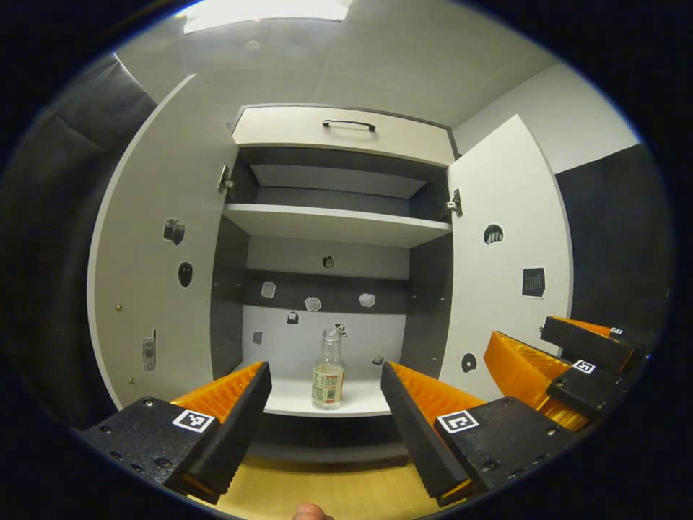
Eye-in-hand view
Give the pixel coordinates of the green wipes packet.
Not in view.

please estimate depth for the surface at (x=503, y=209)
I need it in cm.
29 centimetres.

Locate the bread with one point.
Bread not visible.

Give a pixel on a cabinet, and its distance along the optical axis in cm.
(x=336, y=223), 47 centimetres

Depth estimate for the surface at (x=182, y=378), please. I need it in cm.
22 centimetres.

